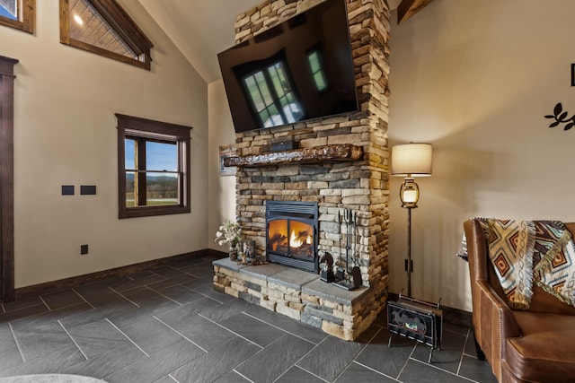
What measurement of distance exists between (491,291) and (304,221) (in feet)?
5.50

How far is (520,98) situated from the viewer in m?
2.31

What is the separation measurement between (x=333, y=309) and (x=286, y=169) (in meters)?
1.54

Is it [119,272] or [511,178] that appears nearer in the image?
[511,178]

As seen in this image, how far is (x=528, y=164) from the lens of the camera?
228cm

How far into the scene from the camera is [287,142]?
116 inches

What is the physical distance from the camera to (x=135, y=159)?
4215 millimetres

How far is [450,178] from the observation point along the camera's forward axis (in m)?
2.62

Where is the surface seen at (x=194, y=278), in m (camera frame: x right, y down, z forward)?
(-1.24, 1.16, 3.76)

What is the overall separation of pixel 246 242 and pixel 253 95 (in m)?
1.73

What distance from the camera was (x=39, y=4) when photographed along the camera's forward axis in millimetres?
3211

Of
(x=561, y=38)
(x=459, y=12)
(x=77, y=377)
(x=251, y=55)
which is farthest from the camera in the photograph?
(x=251, y=55)

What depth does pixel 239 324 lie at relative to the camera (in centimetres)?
254

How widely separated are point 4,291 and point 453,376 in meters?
4.24

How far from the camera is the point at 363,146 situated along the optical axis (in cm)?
258

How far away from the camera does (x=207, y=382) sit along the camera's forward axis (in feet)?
5.91

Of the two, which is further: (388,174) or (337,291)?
(388,174)

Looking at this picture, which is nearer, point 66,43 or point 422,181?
point 422,181

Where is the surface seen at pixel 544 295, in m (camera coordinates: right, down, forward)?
(1.70, 0.69, 1.87)

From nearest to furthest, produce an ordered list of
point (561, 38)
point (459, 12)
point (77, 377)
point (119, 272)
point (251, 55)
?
1. point (77, 377)
2. point (561, 38)
3. point (459, 12)
4. point (251, 55)
5. point (119, 272)

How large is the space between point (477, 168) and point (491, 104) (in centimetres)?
55

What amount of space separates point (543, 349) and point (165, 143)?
477 centimetres

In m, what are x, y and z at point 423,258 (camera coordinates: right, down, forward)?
(1.35, 0.67, 2.79)
